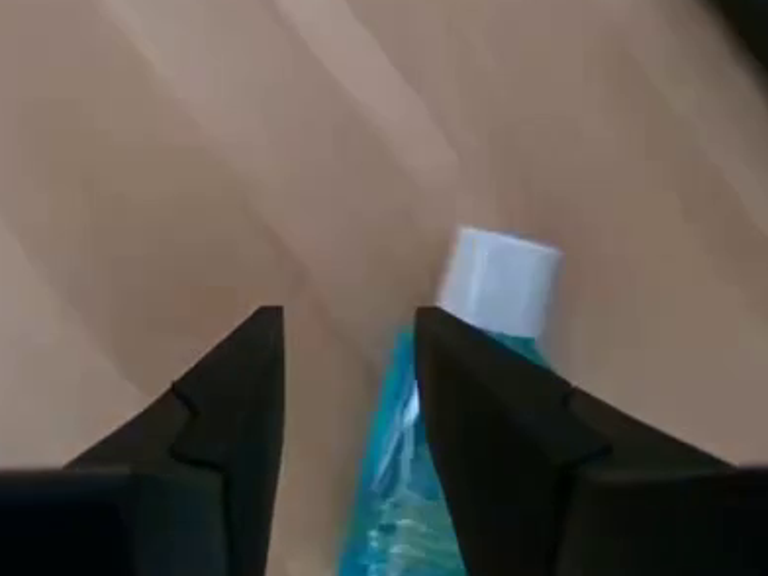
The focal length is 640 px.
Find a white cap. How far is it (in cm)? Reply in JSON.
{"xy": [502, 267], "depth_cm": 14.5}
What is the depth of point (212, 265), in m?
0.151
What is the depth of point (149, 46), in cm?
14.7
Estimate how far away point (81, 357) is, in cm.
15.2
